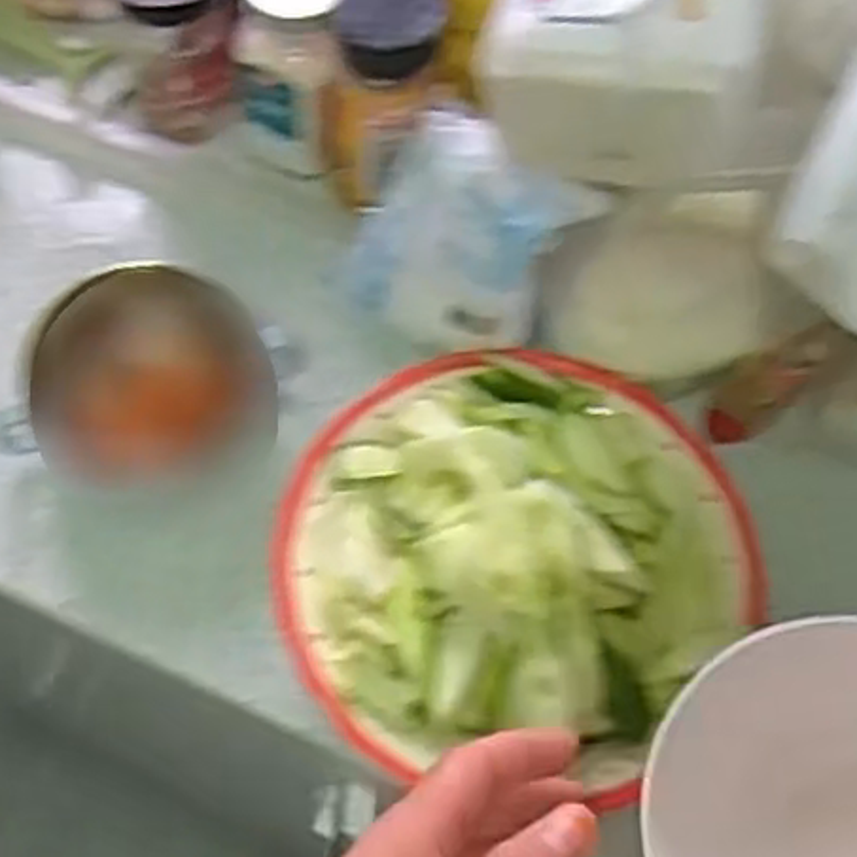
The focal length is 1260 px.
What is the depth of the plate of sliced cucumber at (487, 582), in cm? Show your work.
Endpoints: (269, 578), (767, 578)
True size ≈ 21.7 cm
Size in pixels = 767 − 269 = 498 px
Depth = focal length × true size / size in pixels = 1260 × 21.7 / 498 = 54.9 cm
